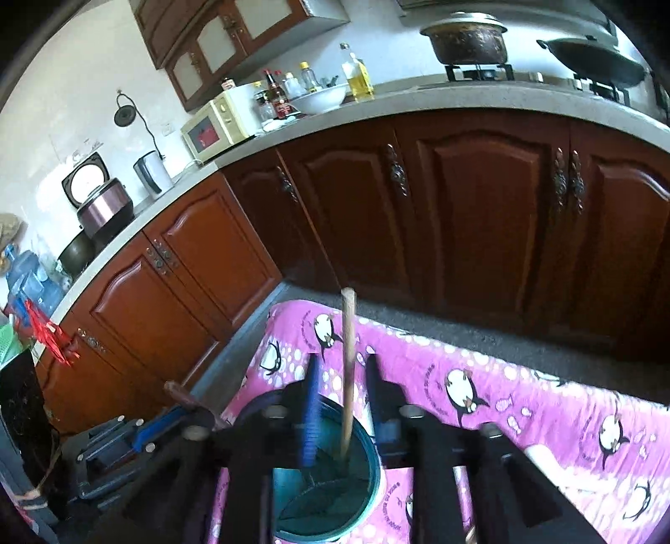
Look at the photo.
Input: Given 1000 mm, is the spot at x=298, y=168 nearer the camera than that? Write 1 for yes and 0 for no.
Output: 1
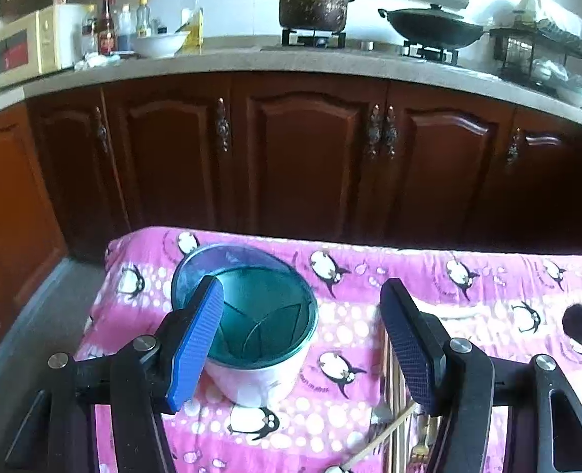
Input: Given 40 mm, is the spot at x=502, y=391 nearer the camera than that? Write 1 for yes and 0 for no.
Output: 0
